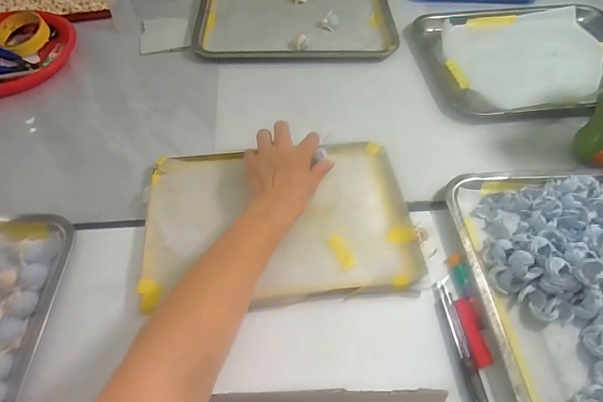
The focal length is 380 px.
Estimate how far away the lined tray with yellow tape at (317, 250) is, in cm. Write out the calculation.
Edges: (142, 252), (415, 228)
Actual size: about 32.7 cm
Size in the image = sqrt((415 - 142)^2 + (252 - 228)^2) = 274 px
Depth = focal length * actual size / size in the image = 380 * 32.7 / 274 = 45.4 cm
